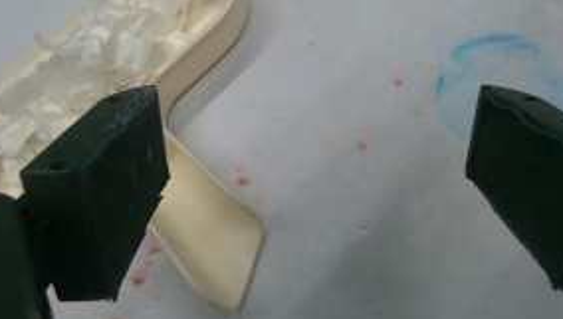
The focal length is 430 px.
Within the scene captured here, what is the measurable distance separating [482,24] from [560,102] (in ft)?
0.137

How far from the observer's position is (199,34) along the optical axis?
173mm

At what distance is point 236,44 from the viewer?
0.631ft

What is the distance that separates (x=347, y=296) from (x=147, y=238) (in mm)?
77

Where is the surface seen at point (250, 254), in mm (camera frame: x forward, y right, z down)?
(148, -10, 32)

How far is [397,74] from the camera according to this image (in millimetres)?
162

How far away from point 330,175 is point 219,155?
45 millimetres

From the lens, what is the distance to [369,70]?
16.6 cm

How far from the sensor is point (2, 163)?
195mm

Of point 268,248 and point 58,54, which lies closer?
point 268,248

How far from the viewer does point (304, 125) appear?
164 millimetres

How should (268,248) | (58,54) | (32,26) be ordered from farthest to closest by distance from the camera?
1. (32,26)
2. (58,54)
3. (268,248)

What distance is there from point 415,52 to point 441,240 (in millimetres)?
74

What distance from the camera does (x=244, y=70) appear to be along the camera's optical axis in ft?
0.603

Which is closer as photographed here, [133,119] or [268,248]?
[133,119]

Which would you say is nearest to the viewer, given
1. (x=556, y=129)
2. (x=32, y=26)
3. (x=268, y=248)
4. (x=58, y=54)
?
(x=556, y=129)

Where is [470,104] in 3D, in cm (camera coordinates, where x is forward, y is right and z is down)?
(14.8, 6.7, -2.0)

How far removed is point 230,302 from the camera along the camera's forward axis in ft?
0.470

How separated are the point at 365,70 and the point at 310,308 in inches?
3.55

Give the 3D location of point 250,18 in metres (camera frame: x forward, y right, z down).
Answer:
(0.197, -0.014, -0.065)

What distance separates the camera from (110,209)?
0.265 feet

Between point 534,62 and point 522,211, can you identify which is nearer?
point 522,211

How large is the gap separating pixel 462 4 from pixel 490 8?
0.035 ft
